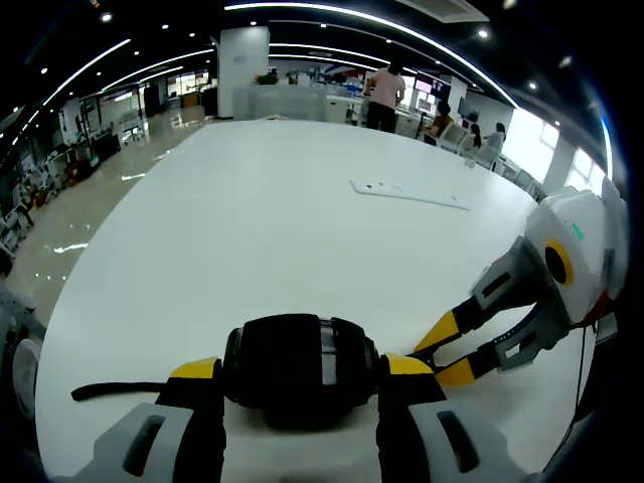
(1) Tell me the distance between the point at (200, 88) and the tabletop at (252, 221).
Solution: 622.6 cm
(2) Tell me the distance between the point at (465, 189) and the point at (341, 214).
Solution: 45.5 cm
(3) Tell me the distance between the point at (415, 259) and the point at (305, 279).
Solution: 14.1 cm
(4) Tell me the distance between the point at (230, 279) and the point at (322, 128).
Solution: 67.5 cm
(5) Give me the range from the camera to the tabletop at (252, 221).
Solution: 26.2 cm
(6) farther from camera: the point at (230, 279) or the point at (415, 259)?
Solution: The point at (415, 259)
